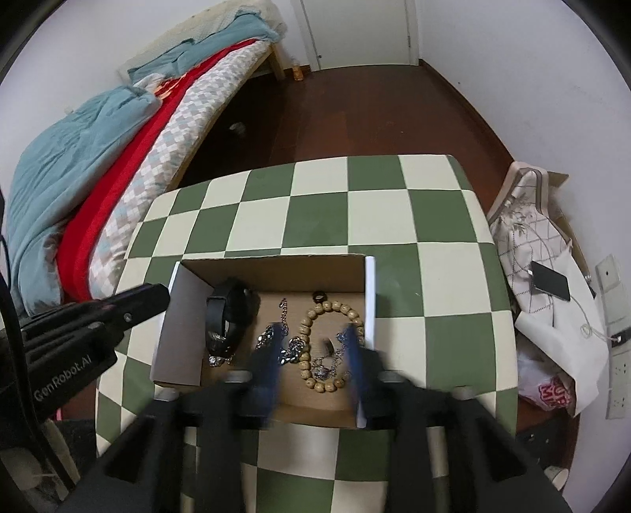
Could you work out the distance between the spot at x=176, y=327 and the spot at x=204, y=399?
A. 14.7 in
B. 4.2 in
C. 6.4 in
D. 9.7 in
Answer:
C.
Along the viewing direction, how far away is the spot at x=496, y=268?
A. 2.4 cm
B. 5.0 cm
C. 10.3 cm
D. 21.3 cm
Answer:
D.
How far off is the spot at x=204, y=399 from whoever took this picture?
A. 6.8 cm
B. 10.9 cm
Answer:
A.
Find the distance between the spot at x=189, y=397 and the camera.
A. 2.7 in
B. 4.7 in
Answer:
A.
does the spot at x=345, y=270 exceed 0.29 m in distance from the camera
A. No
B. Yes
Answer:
A.
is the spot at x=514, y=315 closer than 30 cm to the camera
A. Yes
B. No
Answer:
B.
